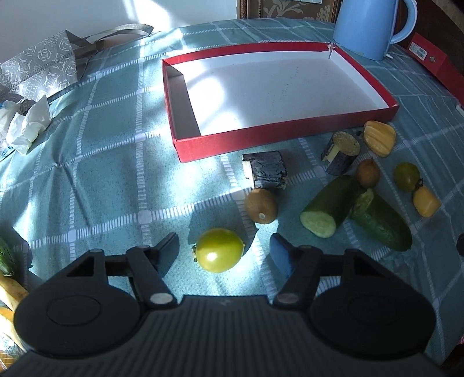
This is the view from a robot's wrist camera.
Coming at the brown round fruit at (260, 202) from the same side as the blue kettle: is that the right or left in the camera image? Right
Listing them left to right as the camera sees them, which should I name first, the brown round fruit at (260, 202) or the blue kettle? The brown round fruit
Scanning this photo from top to bottom, which of the brown round fruit at (260, 202) or the blue kettle do you reach last? The brown round fruit
Taking min over x of the image's centre point and the green tomato at (406, 174), which would be picked, the object or the centre? The centre
If you slide a sheet of paper up over the printed photo from its bottom edge, which of the brown round fruit at (260, 202) or the blue kettle gets hidden first? The brown round fruit
